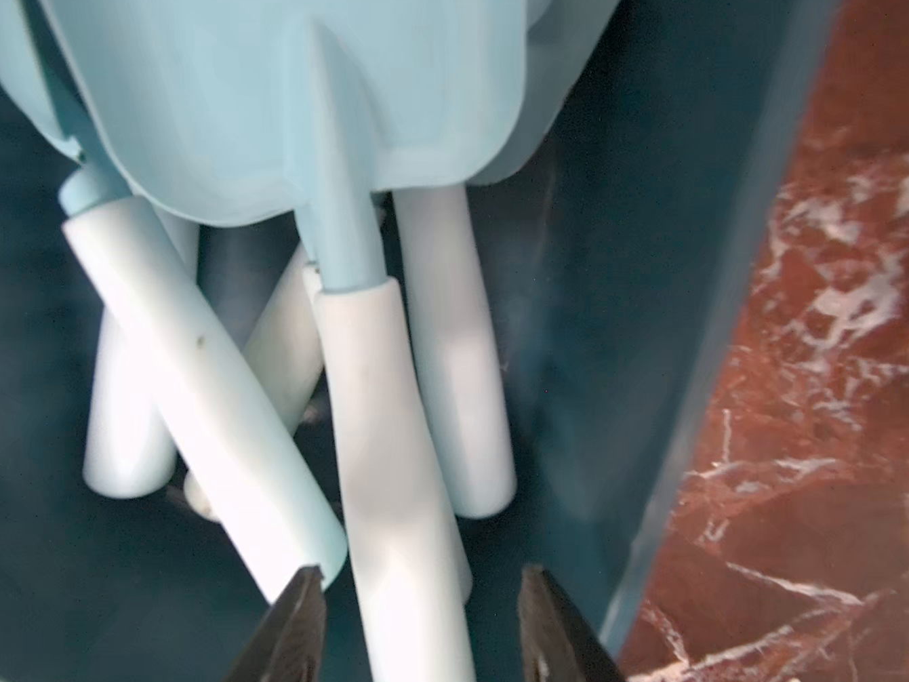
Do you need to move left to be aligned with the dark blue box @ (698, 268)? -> No.
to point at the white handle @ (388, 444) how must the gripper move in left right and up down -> 8 millimetres left, 23 millimetres up.
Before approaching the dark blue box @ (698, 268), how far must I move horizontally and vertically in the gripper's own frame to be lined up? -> 46 millimetres right, 62 millimetres up.
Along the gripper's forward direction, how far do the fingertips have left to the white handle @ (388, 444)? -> 14 millimetres.
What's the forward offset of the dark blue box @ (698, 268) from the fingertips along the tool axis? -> 10 millimetres.
